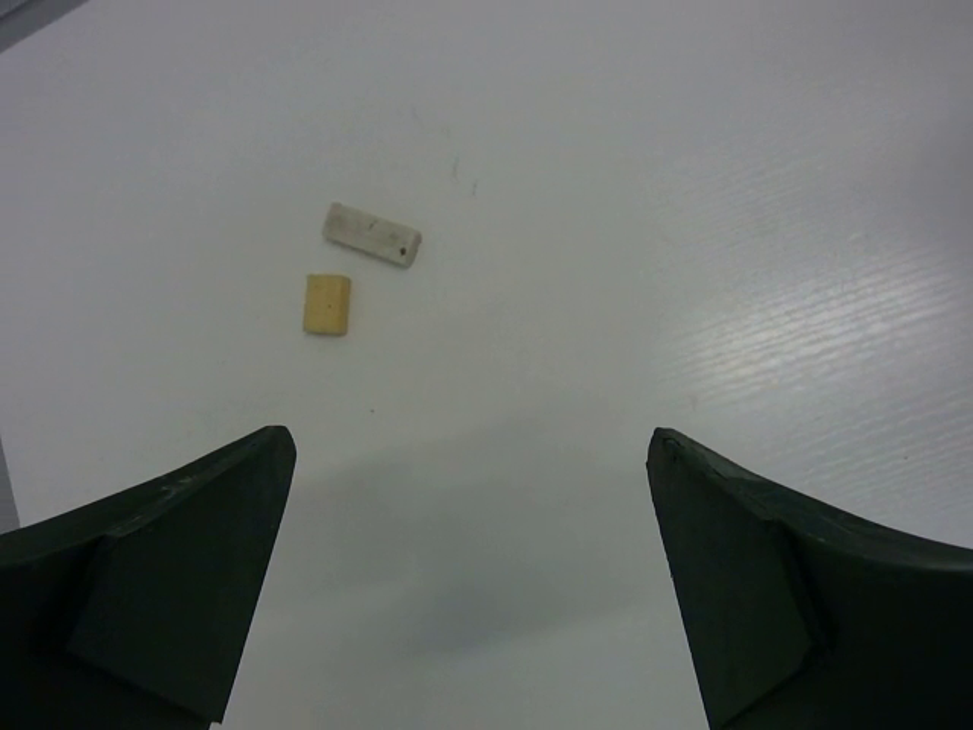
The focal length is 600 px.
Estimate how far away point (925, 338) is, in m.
0.265
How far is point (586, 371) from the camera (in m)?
0.302
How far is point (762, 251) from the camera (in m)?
0.284
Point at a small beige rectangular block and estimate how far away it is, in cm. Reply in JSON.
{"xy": [329, 289], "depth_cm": 32.6}
